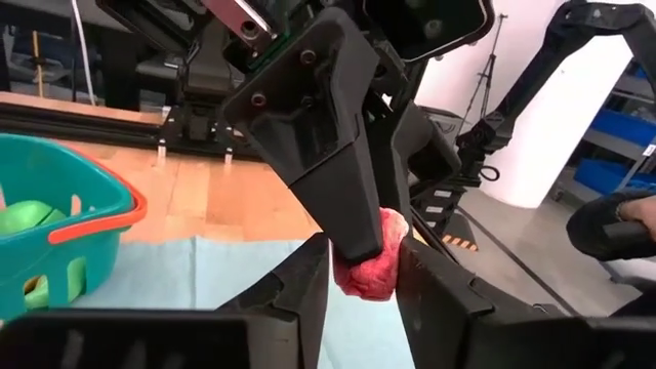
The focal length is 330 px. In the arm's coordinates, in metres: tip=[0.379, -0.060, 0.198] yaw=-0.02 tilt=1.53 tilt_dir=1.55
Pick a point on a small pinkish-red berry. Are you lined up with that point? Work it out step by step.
Small pinkish-red berry: at (367, 279)
Going straight down, the gripper lands at: (361, 245)
Error right in the picture ≈ 0.003 m
Error up in the picture ≈ -0.006 m
Picture right, in the arm's axes = (cos(yaw), sin(yaw)) = (cos(-0.02), sin(-0.02)) = (1.000, -0.020)
Picture up, in the arm's axes = (-sin(yaw), cos(yaw)) = (0.020, 1.000)
Move = error right × picture right + error up × picture up = 0.003 × (1.000, -0.020) + (-0.006) × (0.020, 1.000) = (0.003, -0.006) m
Goal = tip + move = (0.379, -0.060) + (0.003, -0.006) = (0.382, -0.066) m
Length of the move = √(0.003² + (-0.006)²) = 0.007 m
Lined up (within 0.02 m)? 0.007 < 0.02, so yes
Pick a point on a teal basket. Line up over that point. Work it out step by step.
Teal basket: at (63, 221)
Going straight down, the gripper lands at: (361, 245)
Error right in the picture ≈ -0.172 m
Error up in the picture ≈ 0.097 m
Picture right, in the arm's axes = (cos(yaw), sin(yaw)) = (cos(-0.02), sin(-0.02)) = (1.000, -0.020)
Picture up, in the arm's axes = (-sin(yaw), cos(yaw)) = (0.020, 1.000)
Move = error right × picture right + error up × picture up = -0.172 × (1.000, -0.020) + 0.097 × (0.020, 1.000) = (-0.170, 0.100) m
Goal = tip + move = (0.379, -0.060) + (-0.170, 0.100) = (0.209, 0.040) m
Length of the move = √((-0.170)² + 0.100²) = 0.197 m
Lined up before the move (within 0.02 m)? 0.197 ≥ 0.02, so no
